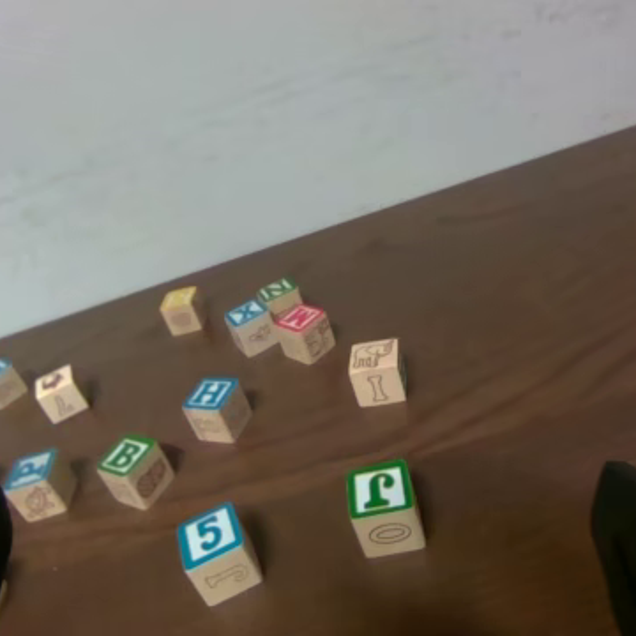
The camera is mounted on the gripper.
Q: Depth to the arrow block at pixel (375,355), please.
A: around 35.7 cm
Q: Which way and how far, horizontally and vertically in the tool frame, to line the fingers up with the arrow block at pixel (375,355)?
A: right: 5.2 cm / down: 10.0 cm
